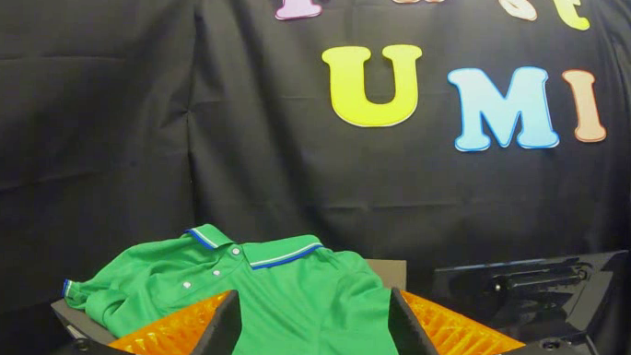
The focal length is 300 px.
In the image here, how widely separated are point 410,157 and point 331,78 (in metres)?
0.390

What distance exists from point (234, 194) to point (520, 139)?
966mm

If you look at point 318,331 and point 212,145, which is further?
point 212,145

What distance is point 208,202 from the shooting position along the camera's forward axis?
98.1 centimetres

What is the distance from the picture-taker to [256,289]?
11.97 inches

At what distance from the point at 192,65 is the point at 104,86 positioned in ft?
1.148

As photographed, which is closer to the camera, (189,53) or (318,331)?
(318,331)

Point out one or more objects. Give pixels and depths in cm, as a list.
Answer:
- booth wall (93,109): 64.2 cm
- black machine (535,289): 31.5 cm
- polo shirt (296,321): 24.8 cm

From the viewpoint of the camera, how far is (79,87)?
588 mm

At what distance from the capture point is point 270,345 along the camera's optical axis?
0.696ft

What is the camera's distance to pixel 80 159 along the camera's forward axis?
62.4 cm

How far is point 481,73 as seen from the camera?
81.6 cm

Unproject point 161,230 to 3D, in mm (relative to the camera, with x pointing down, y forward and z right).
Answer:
(192, 866, -493)

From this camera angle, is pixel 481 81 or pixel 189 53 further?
pixel 189 53

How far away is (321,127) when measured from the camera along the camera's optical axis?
964 mm

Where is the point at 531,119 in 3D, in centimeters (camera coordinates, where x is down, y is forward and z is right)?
(-21.4, 77.1, 69.2)

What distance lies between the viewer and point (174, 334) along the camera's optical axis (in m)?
0.094

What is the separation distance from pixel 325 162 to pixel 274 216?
27.2 cm
